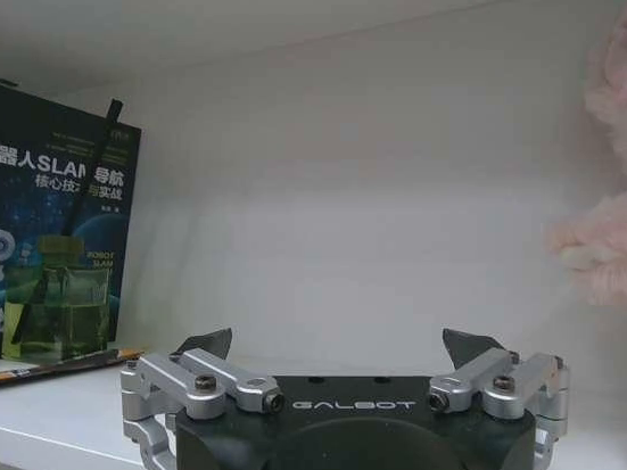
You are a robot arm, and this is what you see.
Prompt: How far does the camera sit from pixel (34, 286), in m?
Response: 0.412 metres

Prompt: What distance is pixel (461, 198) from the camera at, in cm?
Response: 37.7 centimetres

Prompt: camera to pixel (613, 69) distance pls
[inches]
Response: 11.0 inches

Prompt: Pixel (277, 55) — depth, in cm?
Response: 46.6 centimetres

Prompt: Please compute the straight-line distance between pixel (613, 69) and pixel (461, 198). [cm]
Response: 13.9 centimetres

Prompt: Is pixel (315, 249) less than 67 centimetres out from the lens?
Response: yes

